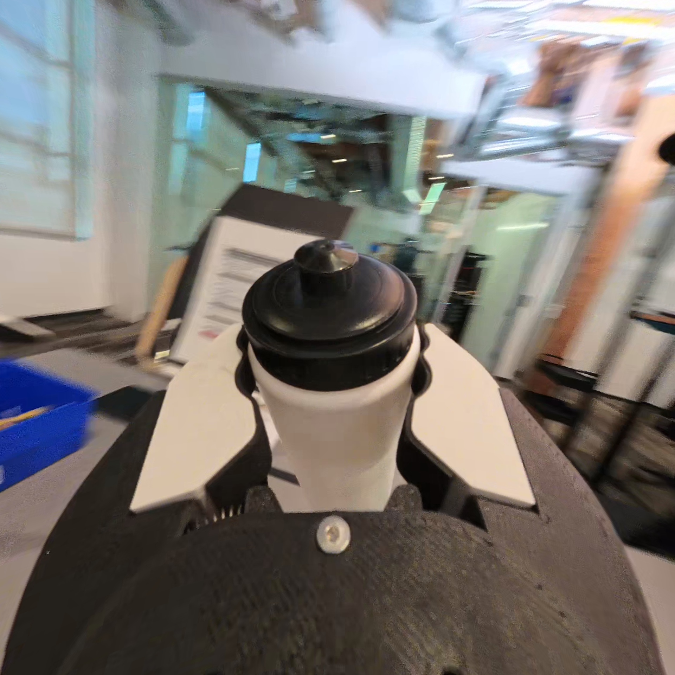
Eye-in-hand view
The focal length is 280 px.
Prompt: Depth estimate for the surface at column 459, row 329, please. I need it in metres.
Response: 4.91 m

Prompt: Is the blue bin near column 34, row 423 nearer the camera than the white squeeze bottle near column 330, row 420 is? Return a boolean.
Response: false

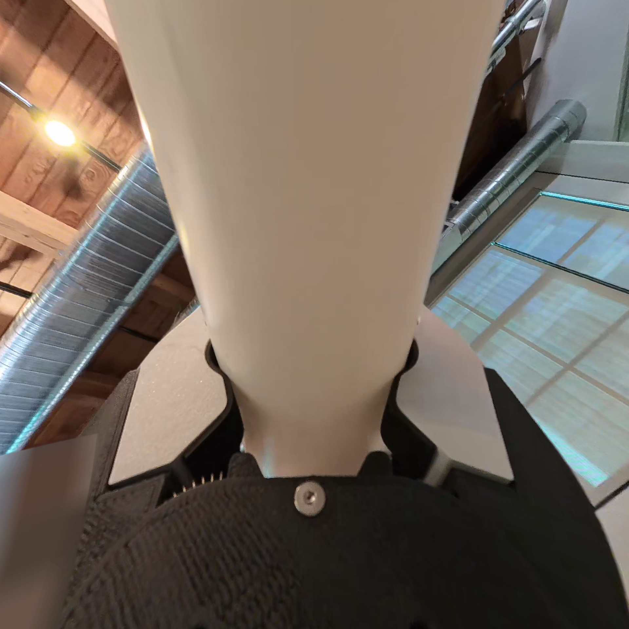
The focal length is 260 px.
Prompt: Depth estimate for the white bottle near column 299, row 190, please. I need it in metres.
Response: 0.05 m

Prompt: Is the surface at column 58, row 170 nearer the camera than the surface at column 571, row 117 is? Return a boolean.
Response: true

